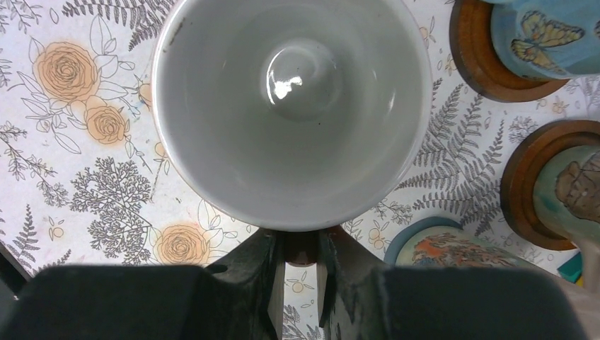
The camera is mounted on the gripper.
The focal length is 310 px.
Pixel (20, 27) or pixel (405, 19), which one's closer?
pixel (405, 19)

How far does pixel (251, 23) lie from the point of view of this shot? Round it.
0.10 metres

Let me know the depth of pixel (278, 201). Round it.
0.11 metres

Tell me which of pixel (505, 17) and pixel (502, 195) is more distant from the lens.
pixel (502, 195)

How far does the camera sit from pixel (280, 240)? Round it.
0.10 metres

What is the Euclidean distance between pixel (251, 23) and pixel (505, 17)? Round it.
0.19 metres

